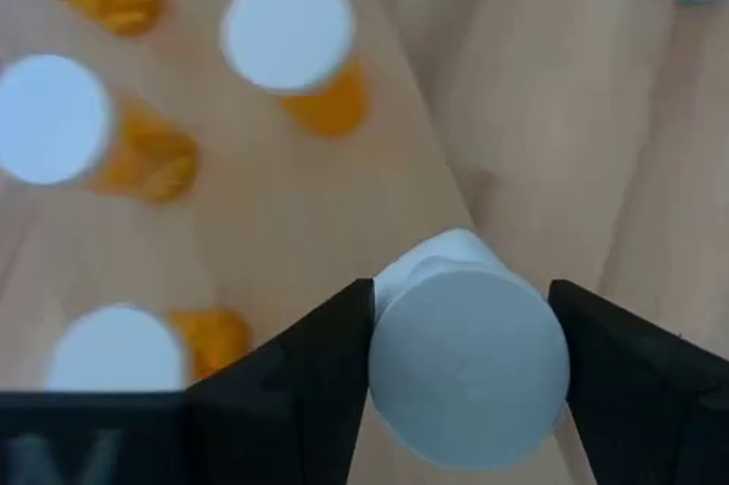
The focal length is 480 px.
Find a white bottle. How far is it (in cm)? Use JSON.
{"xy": [465, 353], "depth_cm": 8.7}
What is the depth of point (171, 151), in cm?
21.1
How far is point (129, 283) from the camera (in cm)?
22.4
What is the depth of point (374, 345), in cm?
8.7
